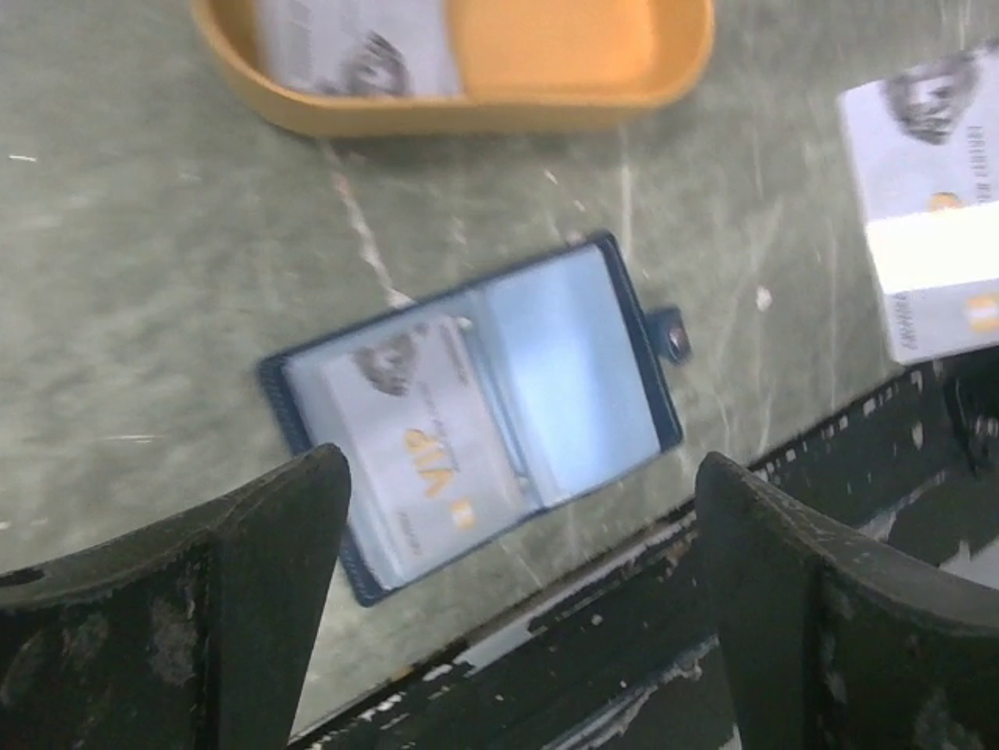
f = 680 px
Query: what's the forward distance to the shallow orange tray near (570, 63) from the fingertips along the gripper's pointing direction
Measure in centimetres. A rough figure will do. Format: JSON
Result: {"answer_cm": 21}
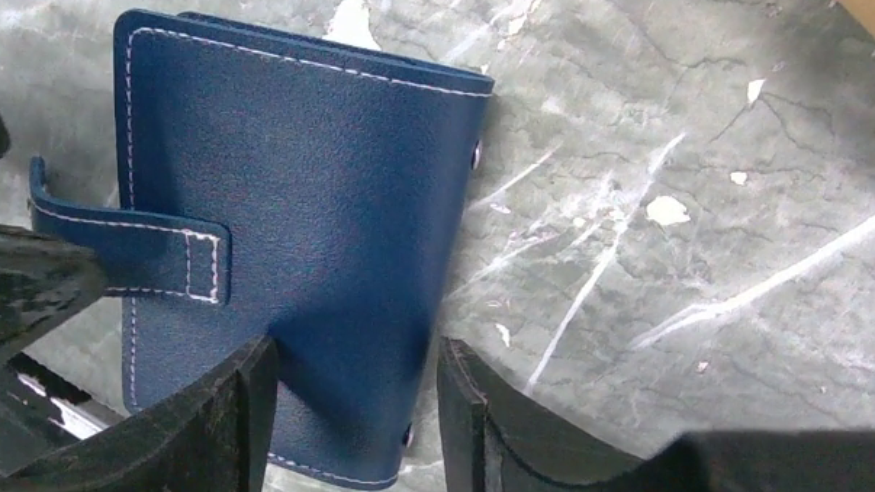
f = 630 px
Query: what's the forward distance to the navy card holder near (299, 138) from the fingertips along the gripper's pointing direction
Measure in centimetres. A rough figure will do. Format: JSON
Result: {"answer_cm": 2}
